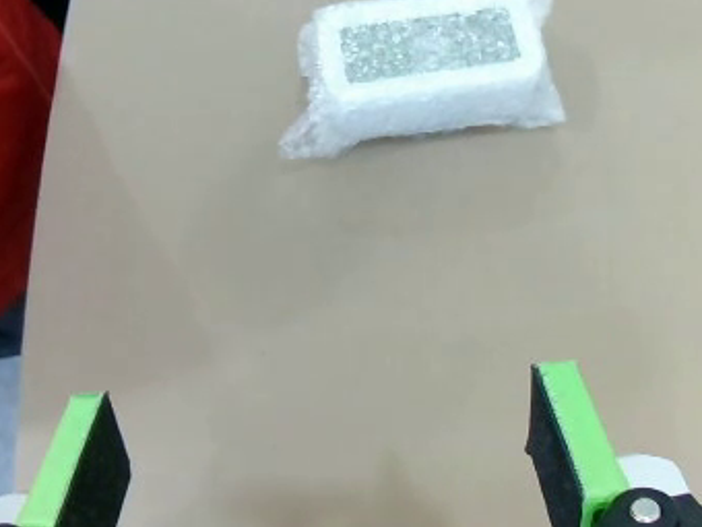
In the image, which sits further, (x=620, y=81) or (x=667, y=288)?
(x=620, y=81)

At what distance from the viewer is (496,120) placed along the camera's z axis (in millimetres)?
463

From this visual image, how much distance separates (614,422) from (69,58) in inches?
17.99

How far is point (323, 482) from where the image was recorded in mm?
429

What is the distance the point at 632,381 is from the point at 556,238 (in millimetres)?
102

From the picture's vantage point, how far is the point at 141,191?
489mm

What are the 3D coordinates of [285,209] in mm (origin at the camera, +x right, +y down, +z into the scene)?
(-42, -34, 479)

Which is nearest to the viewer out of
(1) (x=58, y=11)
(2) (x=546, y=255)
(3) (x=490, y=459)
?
(3) (x=490, y=459)

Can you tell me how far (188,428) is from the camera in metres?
0.443

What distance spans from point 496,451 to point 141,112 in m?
0.327

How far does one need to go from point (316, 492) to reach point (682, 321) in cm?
24.7

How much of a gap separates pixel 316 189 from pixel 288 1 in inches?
5.97

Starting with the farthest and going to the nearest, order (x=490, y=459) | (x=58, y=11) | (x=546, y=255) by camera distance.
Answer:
(x=58, y=11), (x=546, y=255), (x=490, y=459)

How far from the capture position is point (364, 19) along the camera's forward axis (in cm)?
45.1

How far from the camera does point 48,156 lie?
499 millimetres

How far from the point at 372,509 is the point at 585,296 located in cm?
18.1

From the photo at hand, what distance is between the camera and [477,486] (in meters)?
0.423

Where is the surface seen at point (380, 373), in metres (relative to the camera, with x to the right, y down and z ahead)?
(0.018, 0.066, 0.446)

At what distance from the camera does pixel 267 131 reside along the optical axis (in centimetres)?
49.5

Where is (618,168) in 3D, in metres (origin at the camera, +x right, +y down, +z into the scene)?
(0.177, -0.060, 0.472)

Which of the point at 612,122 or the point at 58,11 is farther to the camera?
the point at 58,11

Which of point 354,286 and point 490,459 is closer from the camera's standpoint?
point 490,459

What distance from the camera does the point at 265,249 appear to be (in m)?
0.472
